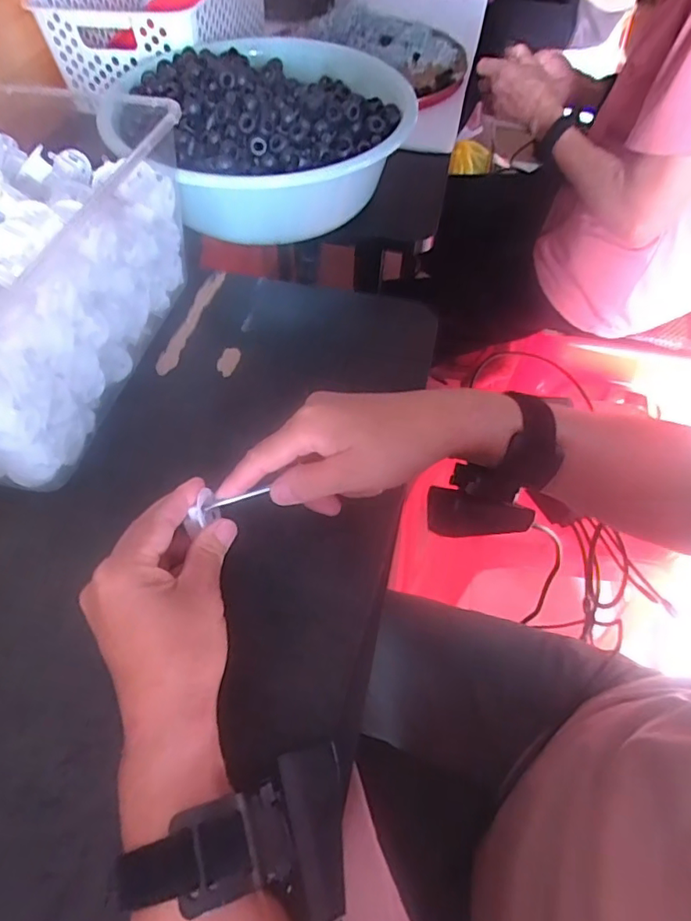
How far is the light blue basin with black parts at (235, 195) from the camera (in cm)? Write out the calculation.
Edges: (97, 121), (417, 121)
Actual size ≈ 31.8 cm
Apparent size = 417 − 97 = 320 px
Focal length ≈ 550 px
Depth = focal length × actual size ÷ apparent size = 550 × 31.8 ÷ 320 = 54.7 cm
